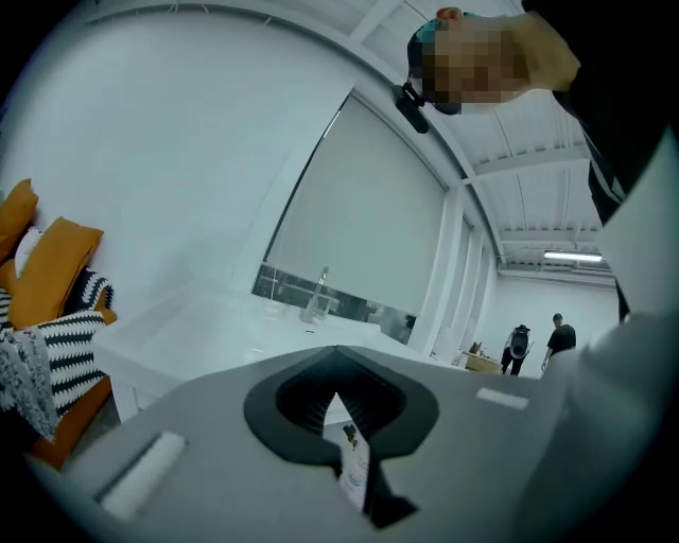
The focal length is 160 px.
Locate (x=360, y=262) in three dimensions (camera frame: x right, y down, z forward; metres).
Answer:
(0.174, -0.038, 1.081)

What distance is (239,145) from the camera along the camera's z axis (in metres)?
0.540

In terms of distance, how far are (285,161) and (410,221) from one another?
1136 millimetres

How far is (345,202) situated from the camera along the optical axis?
0.999m

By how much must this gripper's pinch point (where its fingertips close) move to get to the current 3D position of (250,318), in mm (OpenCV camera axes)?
(-299, 124, 398)

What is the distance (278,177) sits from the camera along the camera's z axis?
0.641 meters

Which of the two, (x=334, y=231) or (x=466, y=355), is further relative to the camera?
(x=466, y=355)

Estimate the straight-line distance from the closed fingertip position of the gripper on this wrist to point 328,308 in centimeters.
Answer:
57.4

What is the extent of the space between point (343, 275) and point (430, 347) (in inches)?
51.37

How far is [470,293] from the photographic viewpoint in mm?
2011

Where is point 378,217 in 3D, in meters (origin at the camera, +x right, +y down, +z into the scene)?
(0.324, -0.373, 1.140)

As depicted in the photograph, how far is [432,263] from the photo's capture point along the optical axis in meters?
1.575

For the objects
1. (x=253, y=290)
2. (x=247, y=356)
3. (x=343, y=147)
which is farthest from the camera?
(x=343, y=147)

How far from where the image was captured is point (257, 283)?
78.6 cm

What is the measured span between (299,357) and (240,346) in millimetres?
370

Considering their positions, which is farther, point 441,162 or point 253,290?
point 441,162

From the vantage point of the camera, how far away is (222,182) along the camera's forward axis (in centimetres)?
53.1

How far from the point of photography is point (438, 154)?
132.5 centimetres

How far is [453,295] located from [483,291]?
3.966ft

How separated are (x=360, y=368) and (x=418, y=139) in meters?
1.977

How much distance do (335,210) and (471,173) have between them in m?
1.869

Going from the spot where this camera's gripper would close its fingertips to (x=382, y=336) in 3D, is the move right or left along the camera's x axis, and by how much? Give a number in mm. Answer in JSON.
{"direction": "right", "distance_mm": 266}

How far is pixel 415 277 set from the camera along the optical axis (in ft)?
4.663

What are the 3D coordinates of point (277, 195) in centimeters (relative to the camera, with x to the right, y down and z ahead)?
(-25.0, -31.8, 64.7)

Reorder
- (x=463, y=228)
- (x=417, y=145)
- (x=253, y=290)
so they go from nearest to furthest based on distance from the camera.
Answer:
(x=253, y=290) → (x=417, y=145) → (x=463, y=228)

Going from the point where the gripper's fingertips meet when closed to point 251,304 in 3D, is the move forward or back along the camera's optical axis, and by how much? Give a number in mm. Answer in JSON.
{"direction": "forward", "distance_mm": 488}

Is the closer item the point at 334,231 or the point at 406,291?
the point at 334,231
